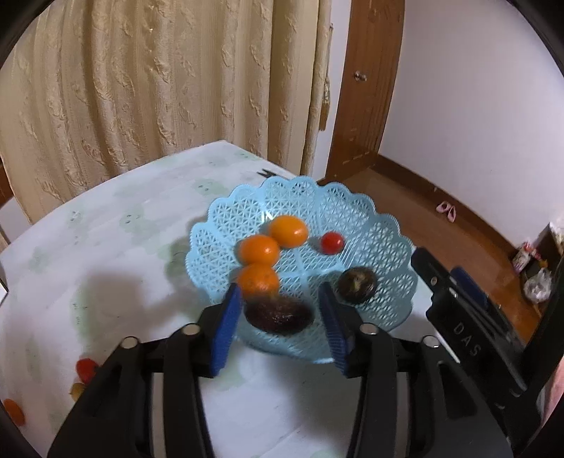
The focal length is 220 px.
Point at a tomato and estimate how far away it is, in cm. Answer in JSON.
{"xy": [331, 242], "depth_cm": 23.4}
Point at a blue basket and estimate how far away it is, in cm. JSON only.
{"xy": [374, 243], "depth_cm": 22.9}
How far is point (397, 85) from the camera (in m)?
1.539
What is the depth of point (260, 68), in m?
0.577
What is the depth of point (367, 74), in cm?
118.8
